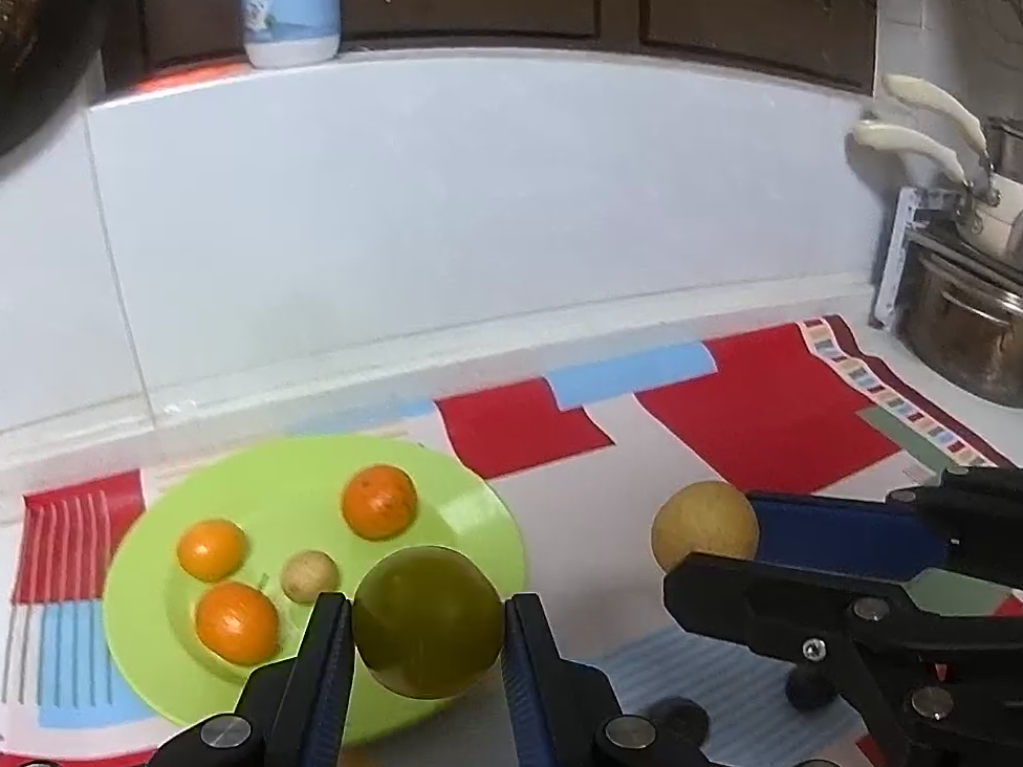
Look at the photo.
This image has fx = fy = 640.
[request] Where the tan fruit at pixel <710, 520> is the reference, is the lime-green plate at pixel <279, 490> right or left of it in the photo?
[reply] Left
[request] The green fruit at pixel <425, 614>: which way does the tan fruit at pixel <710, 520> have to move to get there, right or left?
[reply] Left
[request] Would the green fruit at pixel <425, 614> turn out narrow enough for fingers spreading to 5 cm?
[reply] Yep
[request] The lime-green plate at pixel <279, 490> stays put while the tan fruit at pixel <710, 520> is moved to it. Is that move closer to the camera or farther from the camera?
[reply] Farther
